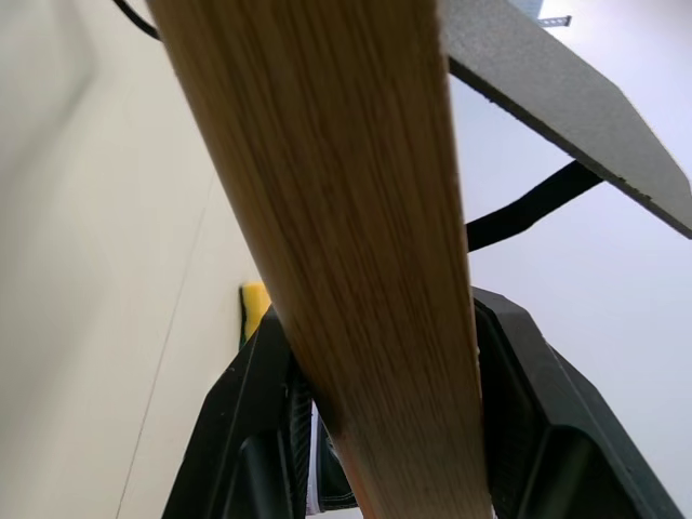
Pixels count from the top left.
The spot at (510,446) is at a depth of 6.4 cm.
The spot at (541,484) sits 6.0 cm from the camera.
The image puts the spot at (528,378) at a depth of 6.1 cm.
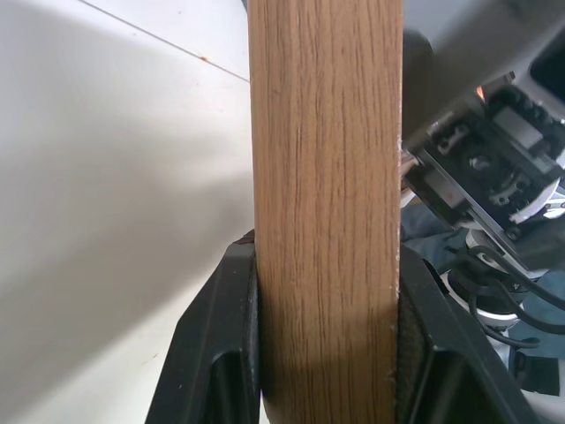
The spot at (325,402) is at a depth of 6.9 cm.
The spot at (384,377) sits 6.7 cm from the camera.
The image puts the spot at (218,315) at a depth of 6.2 cm.
